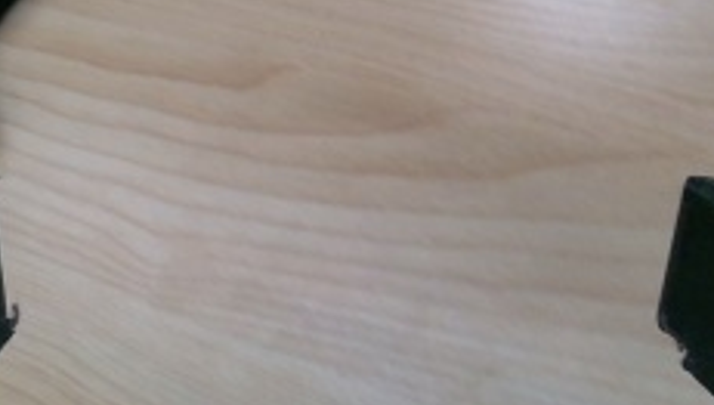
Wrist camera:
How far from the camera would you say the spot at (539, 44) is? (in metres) 0.214 m
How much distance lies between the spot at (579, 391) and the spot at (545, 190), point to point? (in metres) 0.053 m
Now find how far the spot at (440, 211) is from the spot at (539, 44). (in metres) 0.068 m
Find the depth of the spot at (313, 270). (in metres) 0.176 m
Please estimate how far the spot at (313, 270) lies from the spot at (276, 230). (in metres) 0.015 m
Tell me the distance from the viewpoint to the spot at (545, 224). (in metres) 0.184 m
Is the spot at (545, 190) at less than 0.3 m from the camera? yes
